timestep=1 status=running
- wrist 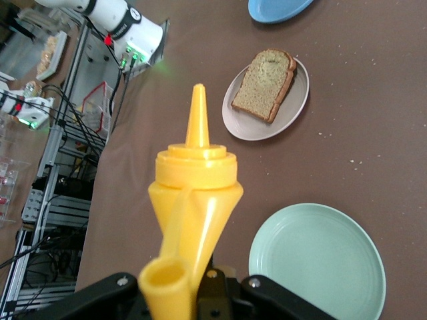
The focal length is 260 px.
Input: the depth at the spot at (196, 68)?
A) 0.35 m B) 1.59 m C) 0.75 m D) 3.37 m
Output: C
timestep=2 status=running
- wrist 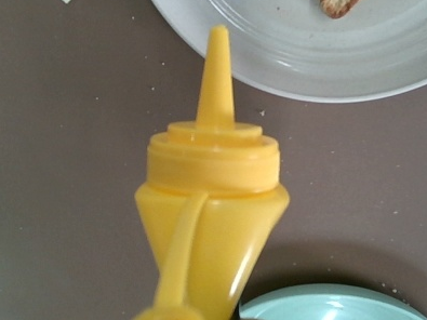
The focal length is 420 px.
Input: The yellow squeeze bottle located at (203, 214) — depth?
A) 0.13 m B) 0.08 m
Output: A
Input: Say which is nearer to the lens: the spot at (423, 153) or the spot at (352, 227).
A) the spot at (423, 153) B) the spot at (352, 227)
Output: A
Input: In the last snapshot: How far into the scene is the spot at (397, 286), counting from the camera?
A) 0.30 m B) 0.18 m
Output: A
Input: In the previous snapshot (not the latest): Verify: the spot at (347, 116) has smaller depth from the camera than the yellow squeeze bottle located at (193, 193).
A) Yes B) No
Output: B
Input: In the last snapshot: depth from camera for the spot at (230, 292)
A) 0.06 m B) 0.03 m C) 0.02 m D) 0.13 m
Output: D
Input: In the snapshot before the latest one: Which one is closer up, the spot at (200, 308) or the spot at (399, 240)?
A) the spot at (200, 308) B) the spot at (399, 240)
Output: A
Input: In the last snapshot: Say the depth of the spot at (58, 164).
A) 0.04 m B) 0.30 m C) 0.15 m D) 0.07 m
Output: B
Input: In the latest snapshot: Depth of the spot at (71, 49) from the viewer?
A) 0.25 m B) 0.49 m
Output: A
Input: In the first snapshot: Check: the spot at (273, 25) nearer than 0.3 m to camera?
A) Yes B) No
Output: B
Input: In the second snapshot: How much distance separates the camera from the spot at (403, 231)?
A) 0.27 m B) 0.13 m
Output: A
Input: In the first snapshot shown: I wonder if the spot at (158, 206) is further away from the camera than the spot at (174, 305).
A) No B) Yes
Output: B
